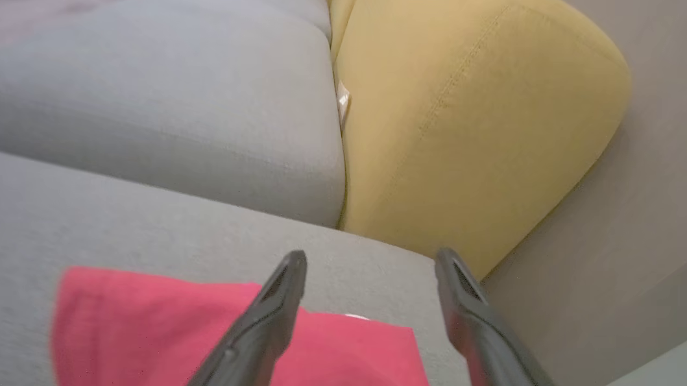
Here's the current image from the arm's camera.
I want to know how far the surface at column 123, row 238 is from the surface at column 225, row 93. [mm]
approximately 371 millimeters
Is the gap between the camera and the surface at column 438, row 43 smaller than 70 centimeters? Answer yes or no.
yes
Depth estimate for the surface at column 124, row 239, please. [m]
approximately 0.267 meters
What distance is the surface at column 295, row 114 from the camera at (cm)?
approximately 62.9 centimeters
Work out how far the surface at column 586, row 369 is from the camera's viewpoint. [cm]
approximately 42.6 centimeters
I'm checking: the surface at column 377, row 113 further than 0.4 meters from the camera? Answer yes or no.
yes
